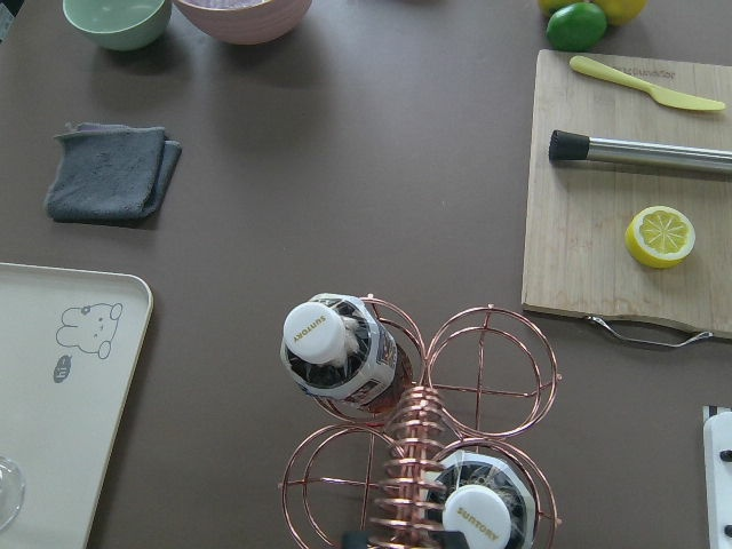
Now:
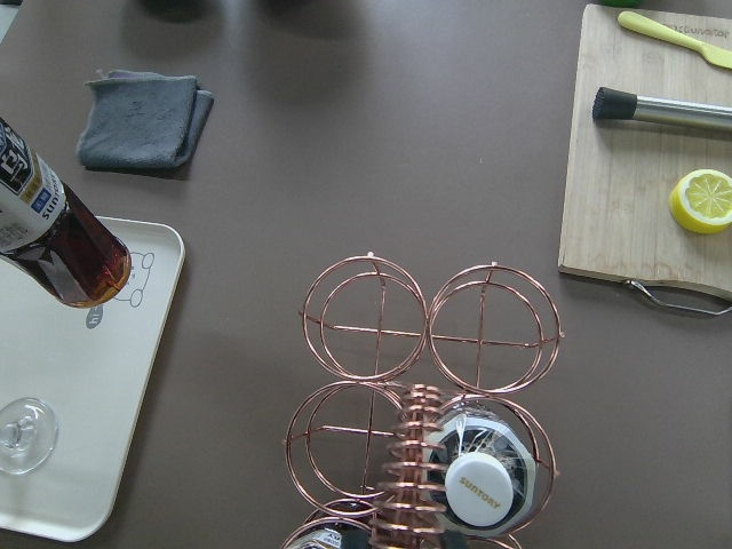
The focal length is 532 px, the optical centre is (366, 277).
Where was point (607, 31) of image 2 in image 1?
[560, 75]
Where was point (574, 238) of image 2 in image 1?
[536, 276]
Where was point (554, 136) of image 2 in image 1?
[513, 177]
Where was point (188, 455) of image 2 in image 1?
[157, 510]
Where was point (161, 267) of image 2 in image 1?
[129, 317]
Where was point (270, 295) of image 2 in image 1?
[239, 342]
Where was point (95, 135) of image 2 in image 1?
[63, 187]
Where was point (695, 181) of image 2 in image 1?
[649, 218]
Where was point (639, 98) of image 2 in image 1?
[592, 140]
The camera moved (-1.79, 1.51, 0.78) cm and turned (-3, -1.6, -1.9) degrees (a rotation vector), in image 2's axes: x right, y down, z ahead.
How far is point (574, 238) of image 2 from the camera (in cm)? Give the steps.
Match in image 1: (536, 276)
Lens distortion: small
Corrected for the turn = (536, 276) rotated by (3, 1.6, 1.9) degrees = (553, 254)
Parallax in x = 553 - 574 = -21 px
Pixels from centre = 553 - 366 = 187 px
Depth = (focal length × move right - pixels from centre × move ahead) / parallax = (532 × (-1.79) - 187 × 0.78) / (-21) = (-952.28 - 145.86) / (-21) = -1098.14 / (-21) = 52.3 cm
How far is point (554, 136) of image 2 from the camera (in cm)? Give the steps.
Match in image 1: (513, 177)
Lens distortion: small
Corrected for the turn = (513, 177) rotated by (3, 1.6, 1.9) degrees = (535, 152)
Parallax in x = 535 - 554 = -19 px
Pixels from centre = 535 - 366 = 169 px
Depth = (focal length × move right - pixels from centre × move ahead) / parallax = (532 × (-1.79) - 169 × 0.78) / (-19) = (-952.28 - 131.82) / (-19) = -1084.1 / (-19) = 57.1 cm
